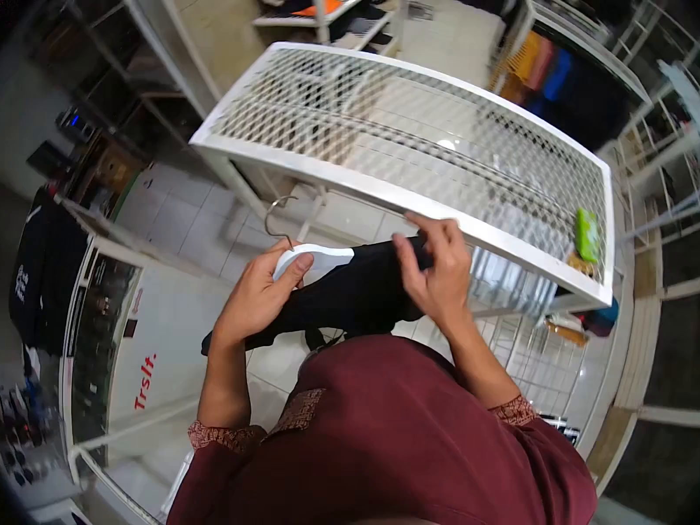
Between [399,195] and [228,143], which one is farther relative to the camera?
[228,143]

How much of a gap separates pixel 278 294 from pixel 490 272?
540 mm

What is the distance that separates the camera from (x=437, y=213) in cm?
41.2

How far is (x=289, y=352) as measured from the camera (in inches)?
54.85

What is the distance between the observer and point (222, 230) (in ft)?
5.255

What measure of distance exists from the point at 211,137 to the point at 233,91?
0.149m

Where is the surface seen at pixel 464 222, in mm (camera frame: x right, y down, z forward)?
(186, -64, 407)

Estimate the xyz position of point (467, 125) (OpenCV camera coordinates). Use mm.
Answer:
(615, -719, 1189)

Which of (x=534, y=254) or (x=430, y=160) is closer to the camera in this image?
(x=534, y=254)

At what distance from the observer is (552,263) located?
0.391 meters

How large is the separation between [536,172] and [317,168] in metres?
0.443

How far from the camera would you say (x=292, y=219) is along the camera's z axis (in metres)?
1.495

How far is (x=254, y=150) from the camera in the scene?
0.461 metres

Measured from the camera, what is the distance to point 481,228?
40.5 cm

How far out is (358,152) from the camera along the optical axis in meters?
0.457

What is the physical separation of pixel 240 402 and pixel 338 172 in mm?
399

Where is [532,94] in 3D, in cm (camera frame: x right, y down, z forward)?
(107.5, -99.5, 108.5)

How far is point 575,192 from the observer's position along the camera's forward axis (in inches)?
16.66

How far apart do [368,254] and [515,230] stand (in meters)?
0.268

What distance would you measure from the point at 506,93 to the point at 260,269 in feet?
5.964
